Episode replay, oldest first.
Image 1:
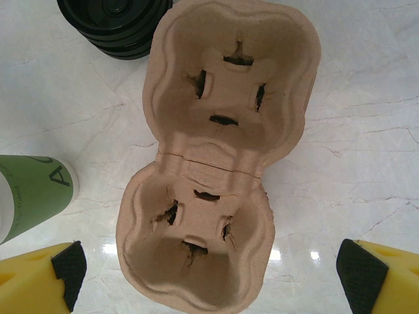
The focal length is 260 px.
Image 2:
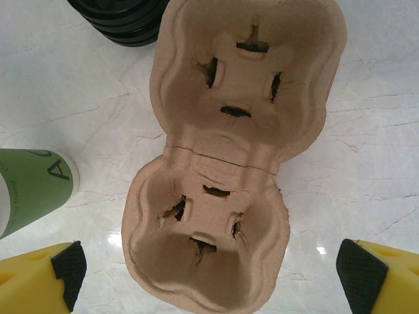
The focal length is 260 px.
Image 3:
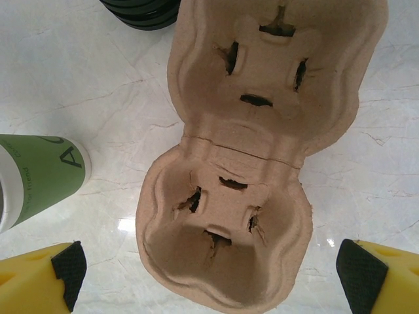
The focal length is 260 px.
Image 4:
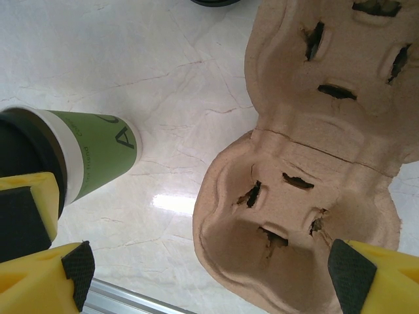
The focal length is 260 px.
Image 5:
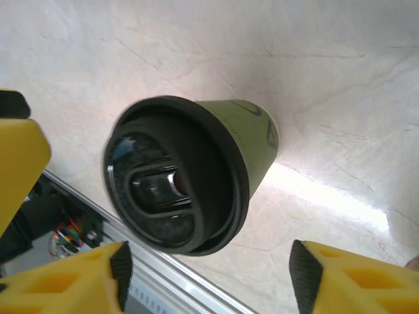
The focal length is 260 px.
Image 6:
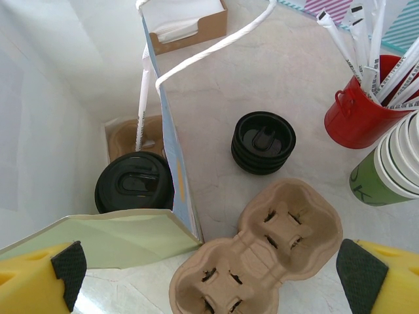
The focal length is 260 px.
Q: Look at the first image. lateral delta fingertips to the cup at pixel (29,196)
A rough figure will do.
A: 15 cm left
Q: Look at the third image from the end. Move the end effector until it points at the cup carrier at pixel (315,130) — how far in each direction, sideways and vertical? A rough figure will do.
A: 5 cm right and 3 cm up
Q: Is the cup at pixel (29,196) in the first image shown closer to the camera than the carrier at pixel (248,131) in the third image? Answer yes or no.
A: No
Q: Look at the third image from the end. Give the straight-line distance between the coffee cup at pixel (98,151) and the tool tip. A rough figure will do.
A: 15 cm
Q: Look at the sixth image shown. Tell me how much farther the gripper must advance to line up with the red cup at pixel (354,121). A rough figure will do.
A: 29 cm
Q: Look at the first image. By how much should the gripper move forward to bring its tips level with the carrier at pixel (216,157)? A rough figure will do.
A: 8 cm
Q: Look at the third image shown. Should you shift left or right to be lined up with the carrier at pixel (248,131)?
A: Right
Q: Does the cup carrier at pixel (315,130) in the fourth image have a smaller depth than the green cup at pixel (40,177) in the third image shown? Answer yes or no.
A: Yes
